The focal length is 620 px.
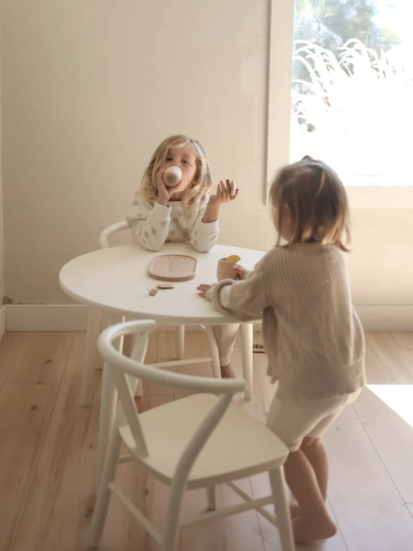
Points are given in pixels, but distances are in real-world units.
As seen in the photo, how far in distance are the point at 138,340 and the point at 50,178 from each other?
163cm

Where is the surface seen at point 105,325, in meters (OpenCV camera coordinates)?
(-0.46, 0.23, 2.81)

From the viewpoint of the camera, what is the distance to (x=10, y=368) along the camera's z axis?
8.45 ft

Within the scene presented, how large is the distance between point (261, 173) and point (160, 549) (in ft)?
6.00

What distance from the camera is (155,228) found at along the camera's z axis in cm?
207

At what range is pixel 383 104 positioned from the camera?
298 cm

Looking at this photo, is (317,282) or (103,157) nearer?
(317,282)

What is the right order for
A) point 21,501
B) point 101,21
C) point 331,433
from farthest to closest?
point 101,21 > point 331,433 > point 21,501

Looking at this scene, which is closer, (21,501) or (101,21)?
(21,501)

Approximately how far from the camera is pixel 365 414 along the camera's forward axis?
230 cm

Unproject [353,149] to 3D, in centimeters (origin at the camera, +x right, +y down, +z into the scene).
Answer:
(71, -61, 302)

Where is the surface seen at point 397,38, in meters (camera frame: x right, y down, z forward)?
(0.89, -1.11, 2.92)

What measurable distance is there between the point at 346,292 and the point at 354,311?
0.30 ft

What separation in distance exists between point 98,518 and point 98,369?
3.71ft

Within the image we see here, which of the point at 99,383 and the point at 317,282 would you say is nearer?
the point at 317,282

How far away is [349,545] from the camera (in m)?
1.62

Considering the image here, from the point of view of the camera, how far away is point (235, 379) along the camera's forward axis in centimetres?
109

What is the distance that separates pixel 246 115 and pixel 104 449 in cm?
168

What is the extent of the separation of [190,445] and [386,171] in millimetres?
2268

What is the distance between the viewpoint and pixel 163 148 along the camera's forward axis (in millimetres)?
2156

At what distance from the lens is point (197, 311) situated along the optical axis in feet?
4.99

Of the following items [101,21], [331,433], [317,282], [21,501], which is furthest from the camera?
[101,21]

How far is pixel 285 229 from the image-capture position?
1.43m
